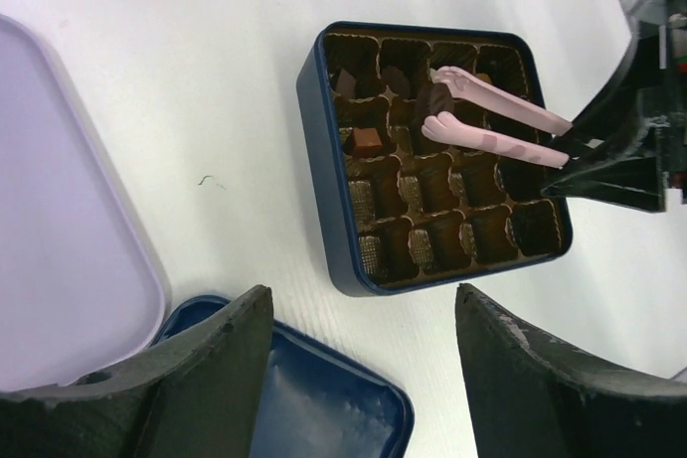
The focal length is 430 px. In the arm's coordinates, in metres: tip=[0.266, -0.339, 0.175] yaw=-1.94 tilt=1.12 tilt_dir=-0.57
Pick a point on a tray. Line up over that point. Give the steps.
Tray: at (53, 292)
Where the gripper would land: (276, 311)
Gap right in the image ≈ -0.130 m
Gap up in the image ≈ 0.010 m
Image right, in the arm's axes = (cos(yaw), sin(yaw)) = (cos(-1.94), sin(-1.94)) = (-0.361, -0.933)
Image up, in the arm's axes = (-sin(yaw), cos(yaw)) = (0.933, -0.361)
Move = gap right * image right + gap up * image up = -0.130 * (-0.361, -0.933) + 0.010 * (0.933, -0.361) = (0.056, 0.118) m
New position = tip + move = (0.266, -0.339) + (0.056, 0.118) = (0.322, -0.221) m
Distance to move = sqrt(0.056^2 + 0.118^2) = 0.131 m
Already lined up (within 0.02 m)? 0.131 >= 0.02, so no
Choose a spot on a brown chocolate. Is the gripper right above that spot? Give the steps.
Brown chocolate: at (395, 78)
Where the gripper would land: (276, 311)
Gap right in the image ≈ 0.076 m
Gap up in the image ≈ 0.174 m
Image right, in the arm's axes = (cos(yaw), sin(yaw)) = (cos(-1.94), sin(-1.94)) = (-0.361, -0.933)
Image up, in the arm's axes = (-sin(yaw), cos(yaw)) = (0.933, -0.361)
Move = gap right * image right + gap up * image up = 0.076 * (-0.361, -0.933) + 0.174 * (0.933, -0.361) = (0.135, -0.134) m
New position = tip + move = (0.266, -0.339) + (0.135, -0.134) = (0.401, -0.473) m
Distance to move = sqrt(0.135^2 + (-0.134)^2) = 0.190 m
Lined up (within 0.02 m)? 0.190 >= 0.02, so no
